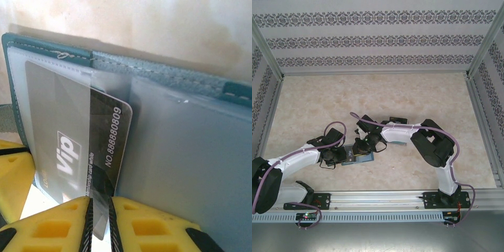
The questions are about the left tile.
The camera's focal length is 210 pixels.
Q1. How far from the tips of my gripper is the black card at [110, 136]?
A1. About 3.8 cm.

